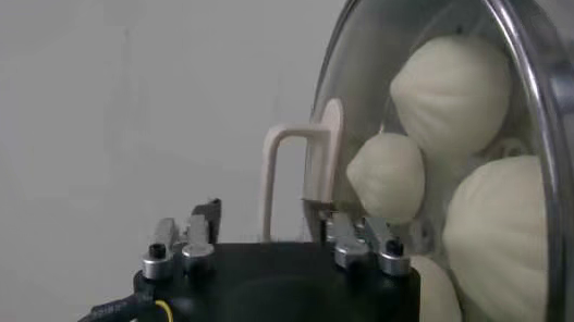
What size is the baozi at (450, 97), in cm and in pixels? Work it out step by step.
Actual span ~ 7.4 cm
Endpoints: (450, 36), (450, 155)
Apparent span = 155 - 36 = 119 px
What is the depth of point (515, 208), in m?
0.145
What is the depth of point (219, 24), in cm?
50.9
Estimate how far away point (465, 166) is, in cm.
22.9
